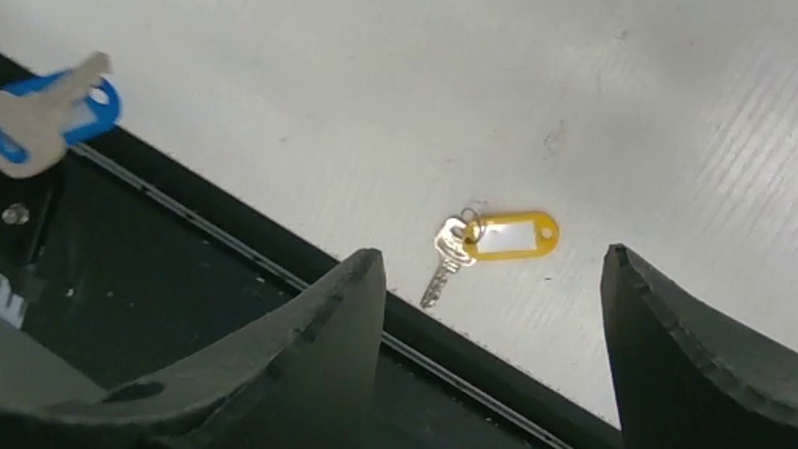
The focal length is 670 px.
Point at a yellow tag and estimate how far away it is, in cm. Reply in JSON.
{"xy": [517, 234], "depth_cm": 33.0}
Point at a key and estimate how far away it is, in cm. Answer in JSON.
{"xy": [449, 242], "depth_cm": 34.0}
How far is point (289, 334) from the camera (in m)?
0.093
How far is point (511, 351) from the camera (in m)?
0.343
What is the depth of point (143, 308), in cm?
39.6
